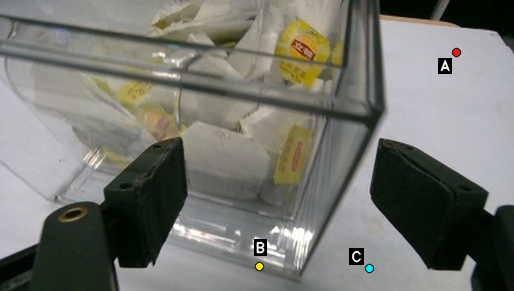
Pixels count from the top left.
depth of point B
137 mm

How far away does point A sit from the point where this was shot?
274 mm

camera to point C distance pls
137 mm

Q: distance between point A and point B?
296 mm

